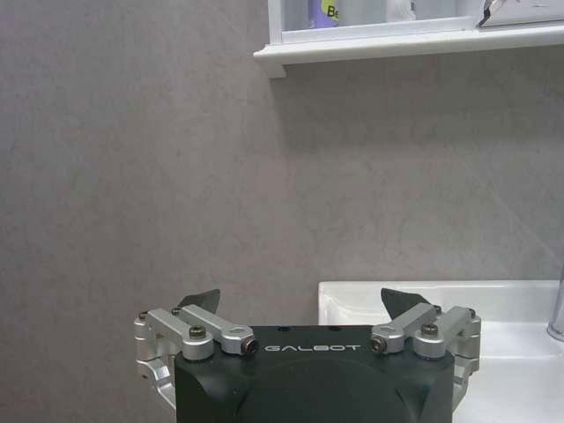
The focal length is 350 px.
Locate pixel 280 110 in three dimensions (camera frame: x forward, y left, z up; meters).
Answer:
(0.599, 0.006, 0.182)

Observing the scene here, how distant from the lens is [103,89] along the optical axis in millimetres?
630

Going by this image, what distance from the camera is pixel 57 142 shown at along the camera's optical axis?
0.660 m

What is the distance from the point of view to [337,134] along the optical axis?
23.46 inches

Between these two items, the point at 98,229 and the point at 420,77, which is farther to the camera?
the point at 98,229

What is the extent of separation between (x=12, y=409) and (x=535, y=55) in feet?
4.156

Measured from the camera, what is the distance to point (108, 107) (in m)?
0.636

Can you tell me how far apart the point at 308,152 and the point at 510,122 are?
332 millimetres

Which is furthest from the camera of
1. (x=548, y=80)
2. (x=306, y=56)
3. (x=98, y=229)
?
(x=98, y=229)

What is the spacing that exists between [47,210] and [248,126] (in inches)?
17.54

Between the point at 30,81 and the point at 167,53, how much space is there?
27.7cm

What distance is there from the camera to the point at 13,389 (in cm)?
78.8

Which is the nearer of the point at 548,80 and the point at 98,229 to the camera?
the point at 548,80

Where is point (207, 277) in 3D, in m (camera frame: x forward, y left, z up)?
(0.678, 0.150, -0.121)

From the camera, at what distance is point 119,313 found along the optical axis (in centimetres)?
71.7

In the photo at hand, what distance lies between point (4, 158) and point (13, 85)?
0.143 meters

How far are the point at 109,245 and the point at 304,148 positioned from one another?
431 millimetres

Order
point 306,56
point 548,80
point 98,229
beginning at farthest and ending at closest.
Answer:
point 98,229
point 548,80
point 306,56

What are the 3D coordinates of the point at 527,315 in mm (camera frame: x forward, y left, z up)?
(589, -417, -171)

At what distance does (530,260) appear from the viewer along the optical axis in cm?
60.0

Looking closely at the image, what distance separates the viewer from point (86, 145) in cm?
65.5

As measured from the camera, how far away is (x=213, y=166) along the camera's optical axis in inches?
24.95

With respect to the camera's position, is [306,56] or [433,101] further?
[433,101]
